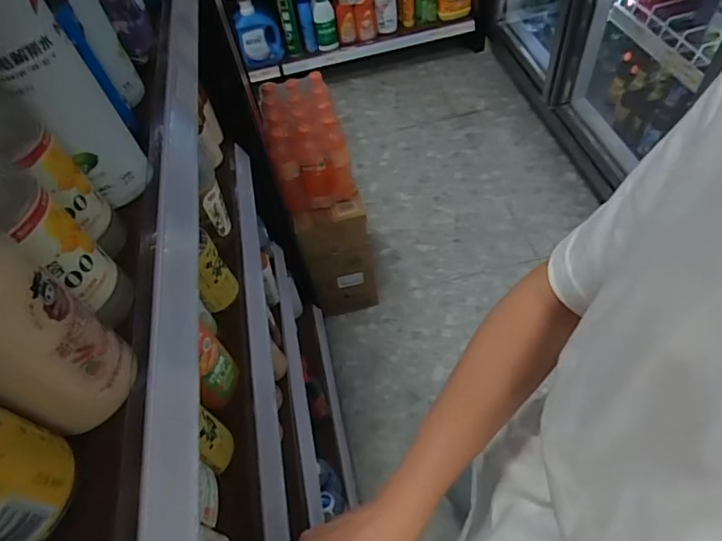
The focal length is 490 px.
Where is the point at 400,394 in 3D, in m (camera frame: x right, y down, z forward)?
(0.116, 0.364, 1.449)

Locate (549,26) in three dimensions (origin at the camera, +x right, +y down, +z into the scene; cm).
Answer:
(89.6, -116.0, 233.7)

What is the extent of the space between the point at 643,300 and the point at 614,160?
1795 millimetres

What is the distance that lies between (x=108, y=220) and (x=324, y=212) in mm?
988

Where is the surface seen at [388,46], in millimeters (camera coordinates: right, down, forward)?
(133, -1104, 2421)

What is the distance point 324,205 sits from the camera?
4.367 feet

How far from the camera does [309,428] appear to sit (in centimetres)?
102.4

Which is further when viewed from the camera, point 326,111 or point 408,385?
point 408,385

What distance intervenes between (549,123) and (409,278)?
0.955 m

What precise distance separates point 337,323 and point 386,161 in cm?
83.4

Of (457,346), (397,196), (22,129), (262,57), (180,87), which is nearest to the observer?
(22,129)

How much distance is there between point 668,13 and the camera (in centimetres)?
143.6

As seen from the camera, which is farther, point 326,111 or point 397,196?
point 397,196

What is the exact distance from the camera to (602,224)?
1.027ft

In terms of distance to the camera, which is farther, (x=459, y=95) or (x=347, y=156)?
(x=459, y=95)

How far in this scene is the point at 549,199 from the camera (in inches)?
74.94

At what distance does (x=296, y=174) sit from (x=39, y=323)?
39.07 inches

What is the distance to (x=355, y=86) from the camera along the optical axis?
2.476 m

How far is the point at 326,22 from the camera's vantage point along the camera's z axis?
2.323 metres

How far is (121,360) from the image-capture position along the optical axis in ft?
0.984

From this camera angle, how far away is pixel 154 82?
0.535 meters

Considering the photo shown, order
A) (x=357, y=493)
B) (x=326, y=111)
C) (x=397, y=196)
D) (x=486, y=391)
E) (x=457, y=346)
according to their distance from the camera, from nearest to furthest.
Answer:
1. (x=486, y=391)
2. (x=326, y=111)
3. (x=357, y=493)
4. (x=457, y=346)
5. (x=397, y=196)

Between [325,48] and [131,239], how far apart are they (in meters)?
2.300
